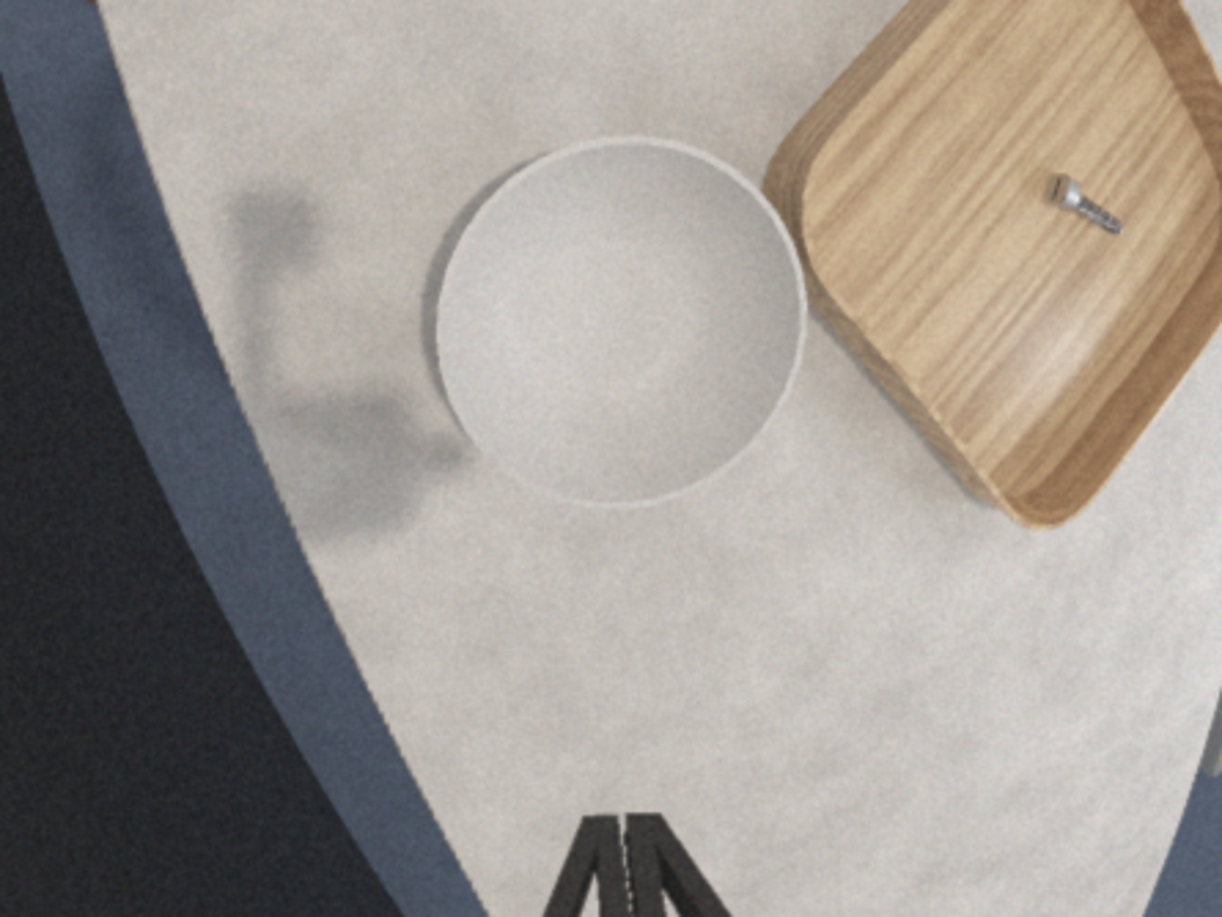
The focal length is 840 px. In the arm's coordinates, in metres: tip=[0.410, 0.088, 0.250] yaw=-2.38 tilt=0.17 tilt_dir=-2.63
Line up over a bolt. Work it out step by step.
Bolt: pixel (1086, 207)
Going straight down, the gripper lands at: (463, 378)
Gap right in the picture ≈ 0.325 m
Gap up in the picture ≈ 0.077 m
Picture right, in the arm's axes = (cos(yaw), sin(yaw)) = (cos(-2.38), sin(-2.38)) = (-0.724, -0.690)
Picture up, in the arm's axes = (-sin(yaw), cos(yaw)) = (0.690, -0.724)
Move = gap right × picture right + gap up × picture up = 0.325 × (-0.724, -0.690) + 0.077 × (0.690, -0.724) = (-0.182, -0.280) m
Target = tip + move = (0.410, 0.088) + (-0.182, -0.280) = (0.228, -0.192) m
Distance to move = √((-0.182)² + (-0.280)²) = 0.334 m
Lined up already (within 0.02 m)? 0.334 ≥ 0.02, so no
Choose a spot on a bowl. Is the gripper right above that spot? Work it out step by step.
Bowl: pixel (621, 322)
Going straight down, the gripper lands at: (463, 378)
Gap right in the picture ≈ 0.072 m
Gap up in the picture ≈ 0.012 m
Picture right, in the arm's axes = (cos(yaw), sin(yaw)) = (cos(-2.38), sin(-2.38)) = (-0.724, -0.690)
Picture up, in the arm's axes = (-sin(yaw), cos(yaw)) = (0.690, -0.724)
Move = gap right × picture right + gap up × picture up = 0.072 × (-0.724, -0.690) + 0.012 × (0.690, -0.724) = (-0.044, -0.058) m
Target = tip + move = (0.410, 0.088) + (-0.044, -0.058) = (0.366, 0.030) m
Distance to move = √((-0.044)² + (-0.058)²) = 0.073 m
Lined up (within 0.02 m)? 0.073 ≥ 0.02, so no
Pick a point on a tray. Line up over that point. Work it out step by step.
Tray: pixel (978, 223)
Going straight down, the gripper lands at: (463, 378)
Gap right in the picture ≈ 0.260 m
Gap up in the picture ≈ 0.061 m
Picture right, in the arm's axes = (cos(yaw), sin(yaw)) = (cos(-2.38), sin(-2.38)) = (-0.724, -0.690)
Picture up, in the arm's axes = (-sin(yaw), cos(yaw)) = (0.690, -0.724)
Move = gap right × picture right + gap up × picture up = 0.260 × (-0.724, -0.690) + 0.061 × (0.690, -0.724) = (-0.146, -0.224) m
Target = tip + move = (0.410, 0.088) + (-0.146, -0.224) = (0.264, -0.136) m
Distance to move = √((-0.146)² + (-0.224)²) = 0.267 m
Lined up already (within 0.02 m)? 0.267 ≥ 0.02, so no
